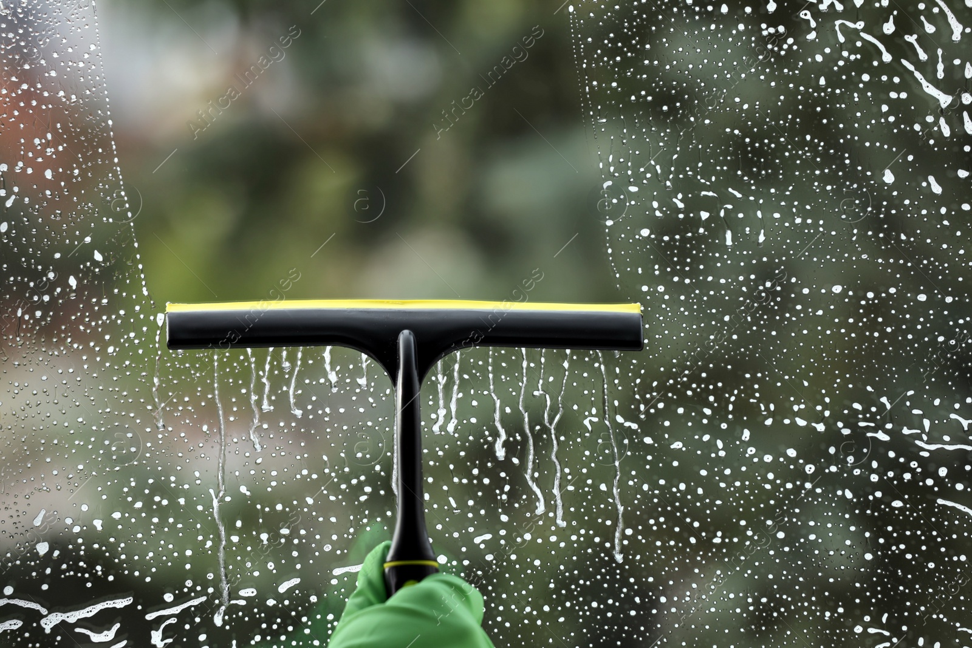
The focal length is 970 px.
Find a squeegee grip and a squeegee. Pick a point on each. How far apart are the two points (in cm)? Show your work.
Squeegee grip: at (409, 480), depth ≈ 47.8 cm
Squeegee: at (407, 362), depth ≈ 51.7 cm
Gap in the image plane ≈ 5.7 cm
Depth gap = 51.7 - 47.8 = 3.9 cm
Straight-line distance = √(gap in the image plane² + depth gap²) = √(5.7² + 3.9²) = 6.9 cm
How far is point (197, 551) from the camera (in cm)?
73.5
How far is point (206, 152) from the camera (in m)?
0.75
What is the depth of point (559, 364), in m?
0.77
